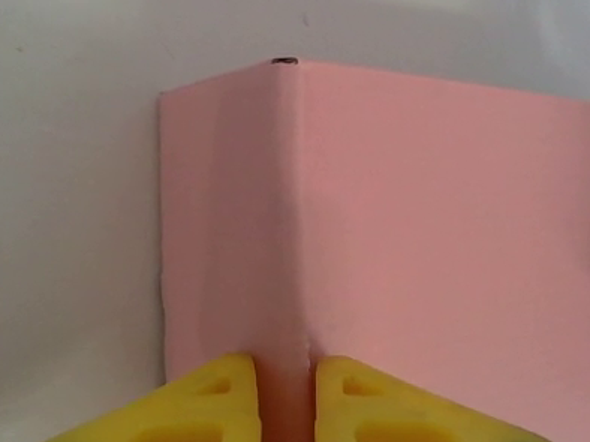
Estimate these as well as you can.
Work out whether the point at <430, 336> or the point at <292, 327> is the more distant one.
The point at <430, 336> is deeper.
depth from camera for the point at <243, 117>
I'd estimate 94 mm.
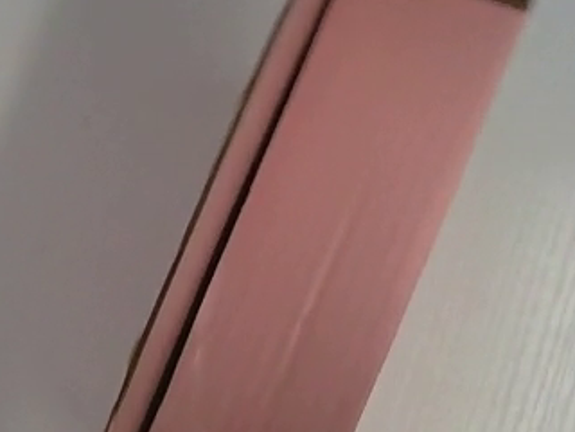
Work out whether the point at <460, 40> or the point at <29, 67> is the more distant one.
The point at <29, 67> is deeper.
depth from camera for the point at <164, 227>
I'd estimate 246 mm.
